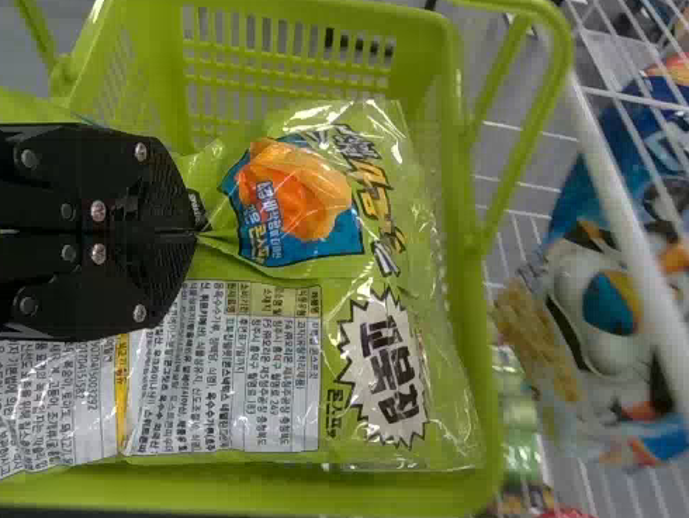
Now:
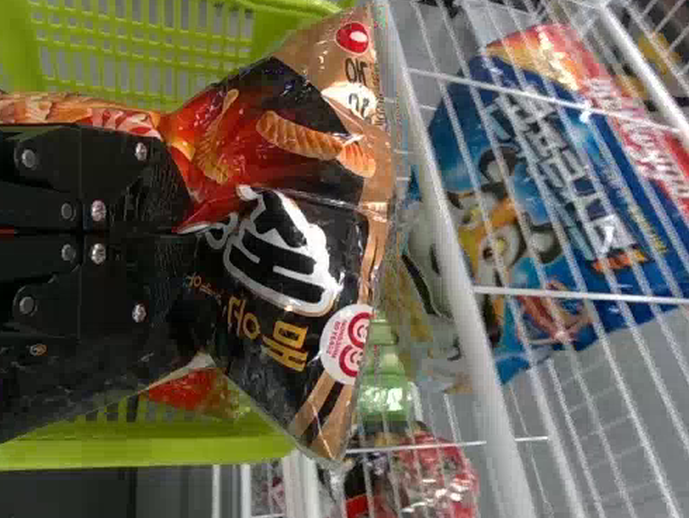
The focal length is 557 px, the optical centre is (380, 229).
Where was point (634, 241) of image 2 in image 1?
out of view
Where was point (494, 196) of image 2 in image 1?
[662, 236]
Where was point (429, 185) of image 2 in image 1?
[621, 221]
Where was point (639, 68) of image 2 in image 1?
out of view
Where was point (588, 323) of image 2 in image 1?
out of view
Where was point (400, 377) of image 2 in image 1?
[527, 434]
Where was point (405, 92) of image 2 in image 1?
[579, 113]
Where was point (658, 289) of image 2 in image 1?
out of view
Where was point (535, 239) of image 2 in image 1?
out of view
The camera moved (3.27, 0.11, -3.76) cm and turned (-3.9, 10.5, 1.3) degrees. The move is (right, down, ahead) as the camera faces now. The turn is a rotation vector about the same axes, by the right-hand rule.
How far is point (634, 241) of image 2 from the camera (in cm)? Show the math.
Same point in image 1: out of view, so can't triangulate
Estimated depth ≈ 39.8 cm
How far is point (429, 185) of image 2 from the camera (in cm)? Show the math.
Same point in image 1: (621, 221)
Lens distortion: small
Corrected for the turn = (621, 221) rotated by (3.9, -10.5, -1.3) degrees = (507, 180)
Disparity in x = 507 - 429 = 78 px
Pixels from centre = 507 - 380 = 127 px
Depth = (focal length · move right - pixels from centre · move ahead) / disparity = (557 · 3.27 - 127 · (-3.76)) / 78 = (1821.39 - (-477.52)) / 78 = 2298.91 / 78 = 29.5 cm
